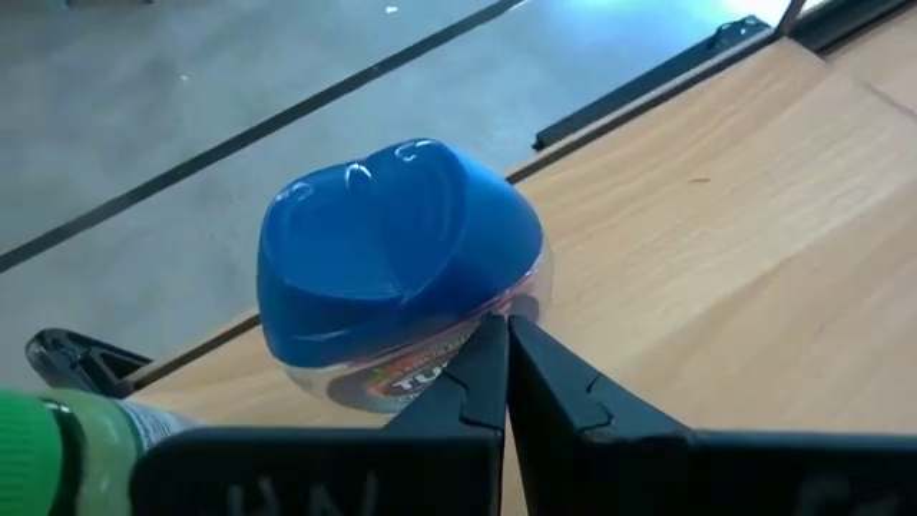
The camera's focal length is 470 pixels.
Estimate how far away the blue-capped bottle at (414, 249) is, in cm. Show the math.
Physical size ≈ 7.1 cm
Endpoints: (269, 346), (510, 186)
Apparent size = √((510 - 269)² + (346 - 186)²) = 289 px
Depth = focal length · physical size / apparent size = 470 · 7.1 / 289 = 11.5 cm
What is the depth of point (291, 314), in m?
0.105
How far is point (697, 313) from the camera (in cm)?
16.7
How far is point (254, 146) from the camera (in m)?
1.557
